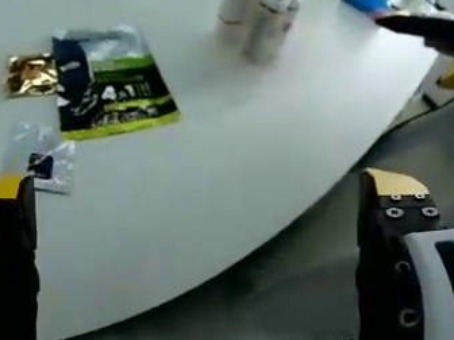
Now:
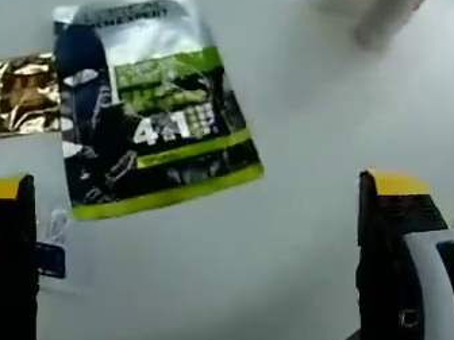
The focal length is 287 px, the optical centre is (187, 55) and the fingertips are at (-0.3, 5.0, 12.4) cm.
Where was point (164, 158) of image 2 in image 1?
[120, 107]
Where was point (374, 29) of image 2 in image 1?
[255, 46]
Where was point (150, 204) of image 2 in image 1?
[113, 131]
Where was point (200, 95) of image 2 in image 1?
[142, 78]
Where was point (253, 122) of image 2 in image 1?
[174, 92]
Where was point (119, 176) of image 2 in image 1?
[93, 116]
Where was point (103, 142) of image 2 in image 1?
[83, 99]
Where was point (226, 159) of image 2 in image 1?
[157, 109]
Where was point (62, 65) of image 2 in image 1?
[58, 59]
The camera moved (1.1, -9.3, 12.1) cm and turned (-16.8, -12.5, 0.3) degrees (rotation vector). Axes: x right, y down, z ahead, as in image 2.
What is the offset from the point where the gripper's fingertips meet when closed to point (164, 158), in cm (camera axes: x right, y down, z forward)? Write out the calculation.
Match in image 1: (120, 107)
Lens distortion: small
With the camera's turn undone = (120, 107) rotated by (16.8, 12.5, -0.3) degrees = (185, 22)
Parallax in y = 22 - 158 = -136 px
Pixels from centre = 22 - 55 = -33 px
Depth = (focal length * move down - pixels from centre * move ahead) / parallax = (287 * (-9.3) - (-33) * 12.1) / (-136) = (-2669.1 - (-399.3)) / (-136) = -2269.8 / (-136) = 16.7 cm
Right of the camera ~ -1.4 cm
Down from the camera ~ 6.3 cm
From the fingertips = (right, down, depth) - fingertips = (-1.4, 6.3, 16.7) - (-0.3, 5.0, 12.4) = (-1.1, 1.3, 4.3) cm
Would the fingertips close on that exact spot? no
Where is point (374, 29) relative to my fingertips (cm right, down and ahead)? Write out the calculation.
Match in image 1: (255, 46)
Lens distortion: noticeable, but triangulation still works here
With the camera's turn undone = (255, 46) rotated by (16.8, 12.5, -0.3) degrees = (332, -47)
Parallax in y = -47 - 29 = -76 px
Pixels from centre = -47 - 55 = -102 px
Depth = (focal length * move down - pixels from centre * move ahead) / parallax = (287 * (-9.3) - (-102) * 12.1) / (-76) = (-2669.1 - (-1234.2)) / (-76) = -1434.9 / (-76) = 18.9 cm
Right of the camera ~ 14.6 cm
Down from the camera ~ -2.1 cm
From the fingertips = (right, down, depth) - fingertips = (14.6, -2.1, 18.9) - (-0.3, 5.0, 12.4) = (14.9, -7.1, 6.5) cm
Would the fingertips close on that exact spot? no
